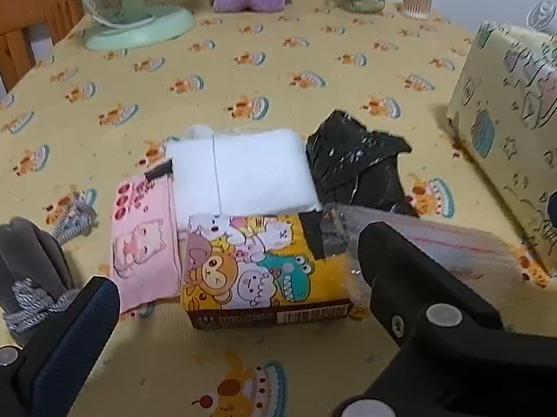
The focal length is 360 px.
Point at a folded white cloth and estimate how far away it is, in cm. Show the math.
Location: (242, 172)
Opposite edges: (173, 180), (307, 163)
Apparent size = sqrt((307 - 173)**2 + (180 - 163)**2) = 135 px
Physical size ~ 7.9 cm
Distance = focal length * physical size / apparent size = 360 * 7.9 / 135 = 21.1 cm
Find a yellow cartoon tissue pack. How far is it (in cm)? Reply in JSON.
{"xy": [257, 266], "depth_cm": 15.2}
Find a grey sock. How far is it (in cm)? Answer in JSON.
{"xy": [25, 275], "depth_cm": 12.1}
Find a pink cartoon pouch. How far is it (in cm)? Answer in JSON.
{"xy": [143, 243], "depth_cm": 17.4}
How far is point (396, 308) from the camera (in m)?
0.074
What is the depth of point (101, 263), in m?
0.182
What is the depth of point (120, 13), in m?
0.483
